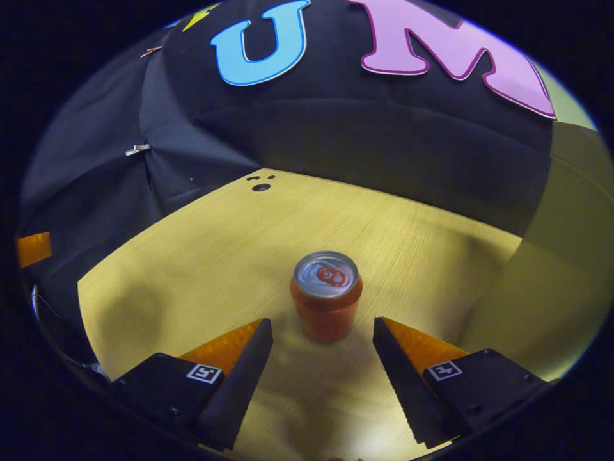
[request] Estimate the depth separation of the point at (x=444, y=131) relative to the point at (x=306, y=311).
(A) 111 mm
(B) 63 mm
[reply] A
[request] Estimate the depth separation of the desktop at (x=197, y=257) relative to the point at (x=440, y=273).
(A) 45 mm
(B) 91 mm
[reply] B
[request] Estimate the depth separation of the point at (x=480, y=146) relative to the pop can at (x=325, y=296).
(A) 200 mm
(B) 100 mm
[reply] B
